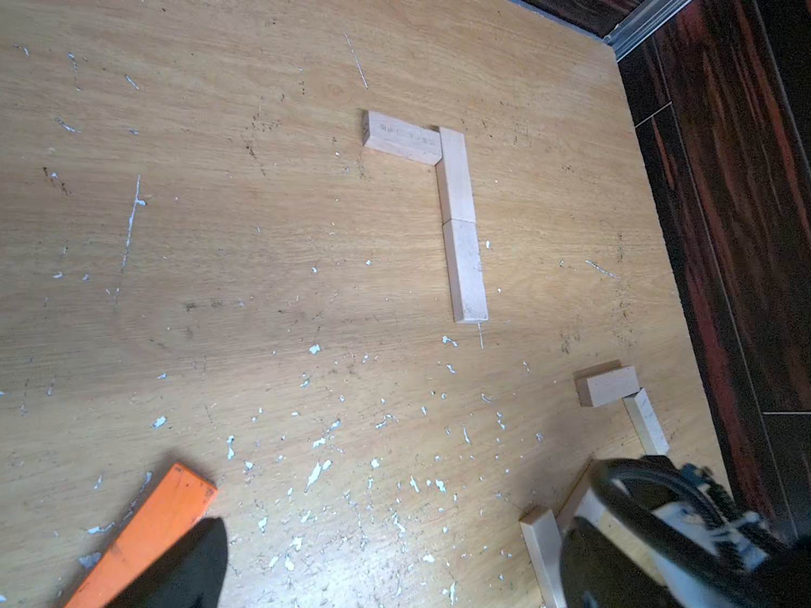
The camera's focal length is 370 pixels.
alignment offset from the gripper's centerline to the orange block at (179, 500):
left 11.4 cm, down 8.3 cm
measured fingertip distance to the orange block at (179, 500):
16.1 cm
